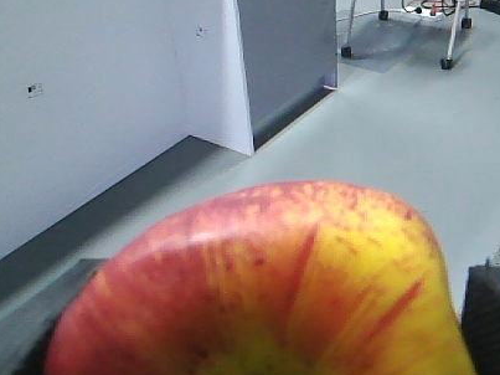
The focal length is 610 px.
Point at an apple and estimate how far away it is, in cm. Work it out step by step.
Location: (271, 272)
Edges: (57, 325), (458, 325)
Size in the image = 458 - 57 = 401 px
Real size ~ 6.0 cm
Depth = focal length * real size / size in the image = 610 * 6.0 / 401 = 9.1 cm
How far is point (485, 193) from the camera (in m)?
2.024
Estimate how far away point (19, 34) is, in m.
1.752
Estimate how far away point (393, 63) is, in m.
2.901
